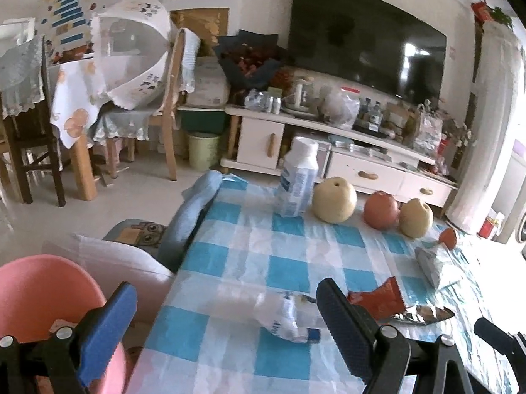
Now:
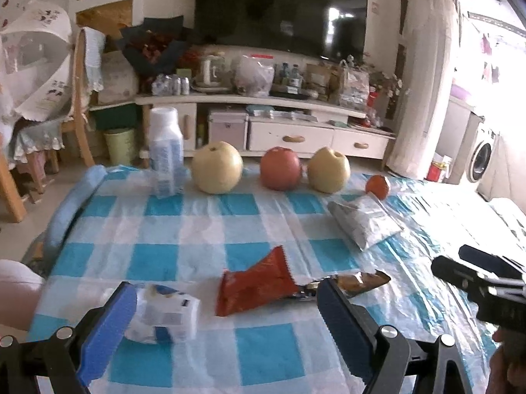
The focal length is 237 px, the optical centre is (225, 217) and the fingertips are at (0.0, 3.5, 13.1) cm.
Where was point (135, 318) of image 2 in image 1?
[289, 320]
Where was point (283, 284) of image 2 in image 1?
[396, 307]
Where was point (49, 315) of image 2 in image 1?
[186, 309]
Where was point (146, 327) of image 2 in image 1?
[298, 328]
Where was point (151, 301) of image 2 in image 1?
[300, 307]
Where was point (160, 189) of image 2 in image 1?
[287, 209]
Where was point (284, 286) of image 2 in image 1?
[396, 308]
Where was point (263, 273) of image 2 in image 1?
[383, 295]
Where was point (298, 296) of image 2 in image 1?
[397, 317]
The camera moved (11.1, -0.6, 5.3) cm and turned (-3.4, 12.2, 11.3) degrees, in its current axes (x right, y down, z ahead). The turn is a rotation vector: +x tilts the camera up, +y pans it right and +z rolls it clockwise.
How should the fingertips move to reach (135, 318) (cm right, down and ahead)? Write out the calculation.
Match in image 1: (289, 320)
Lens distortion: too large to triangulate
Depth ~ 17.6 cm
Right of the camera ~ -7.6 cm
Down from the camera ~ 8.5 cm
From the fingertips = (right, down, depth) - fingertips = (-7.6, 8.5, 17.6) - (0.0, 3.5, 13.1) = (-7.6, 5.0, 4.5) cm
If I closed now, would that point be between the fingertips? no
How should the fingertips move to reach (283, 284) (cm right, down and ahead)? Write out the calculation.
Match in image 1: (396, 307)
Lens distortion: too large to triangulate
Depth ~ 19.4 cm
Right of the camera ~ 4.9 cm
Down from the camera ~ 5.7 cm
From the fingertips = (right, down, depth) - fingertips = (4.9, 5.7, 19.4) - (0.0, 3.5, 13.1) = (4.9, 2.2, 6.3) cm
If I closed now, would that point be between the fingertips? no
